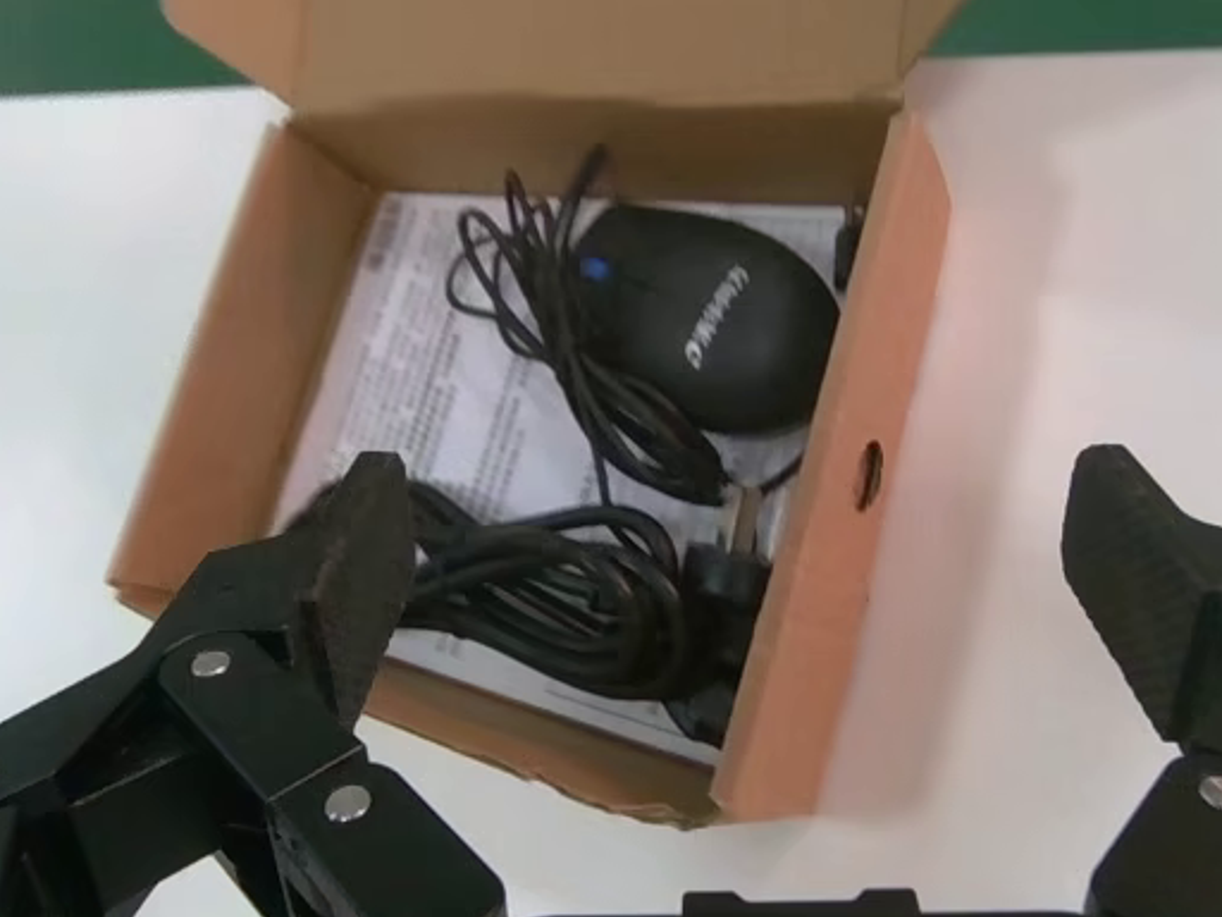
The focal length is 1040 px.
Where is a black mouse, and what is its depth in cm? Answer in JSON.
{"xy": [707, 302], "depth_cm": 28.1}
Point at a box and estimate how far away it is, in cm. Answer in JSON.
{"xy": [495, 3], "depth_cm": 32.4}
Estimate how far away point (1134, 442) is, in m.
0.260
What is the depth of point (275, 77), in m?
0.361
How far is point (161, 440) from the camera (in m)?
0.342
